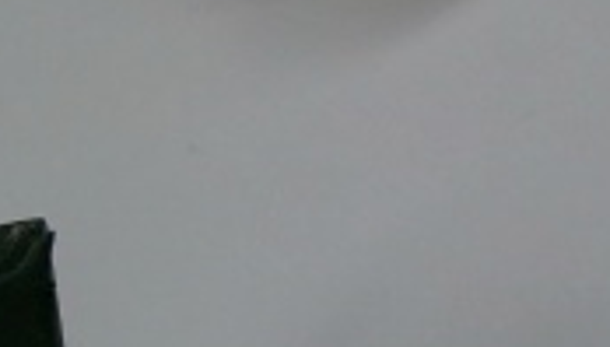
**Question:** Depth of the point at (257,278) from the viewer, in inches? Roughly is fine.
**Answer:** I'd estimate 8 inches.

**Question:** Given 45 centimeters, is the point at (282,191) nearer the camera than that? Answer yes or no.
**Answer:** yes

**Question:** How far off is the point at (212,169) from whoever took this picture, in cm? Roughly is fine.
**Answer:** Roughly 25 centimeters from the viewpoint.

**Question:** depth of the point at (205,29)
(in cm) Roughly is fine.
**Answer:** It's 31 centimeters away.

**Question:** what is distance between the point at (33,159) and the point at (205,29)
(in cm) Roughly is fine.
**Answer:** roughly 8 centimeters

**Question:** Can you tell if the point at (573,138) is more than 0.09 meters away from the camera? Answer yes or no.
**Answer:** yes

